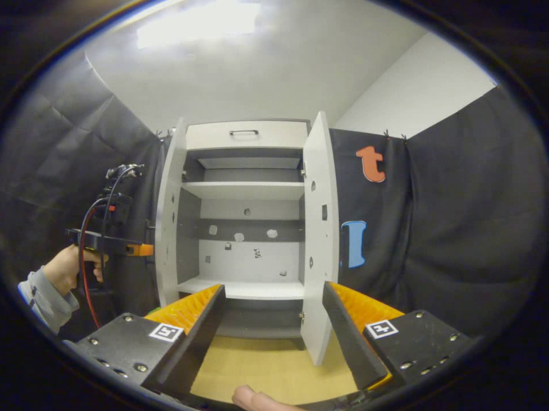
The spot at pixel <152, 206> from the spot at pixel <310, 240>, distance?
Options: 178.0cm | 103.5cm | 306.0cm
103.5cm
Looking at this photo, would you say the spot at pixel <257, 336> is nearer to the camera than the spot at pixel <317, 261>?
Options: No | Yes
No
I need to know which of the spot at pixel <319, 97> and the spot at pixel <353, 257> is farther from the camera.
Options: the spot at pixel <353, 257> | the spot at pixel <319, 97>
the spot at pixel <319, 97>
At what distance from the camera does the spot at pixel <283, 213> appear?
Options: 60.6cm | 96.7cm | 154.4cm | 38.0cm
96.7cm
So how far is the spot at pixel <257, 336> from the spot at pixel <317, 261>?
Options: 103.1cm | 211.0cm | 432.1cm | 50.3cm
50.3cm
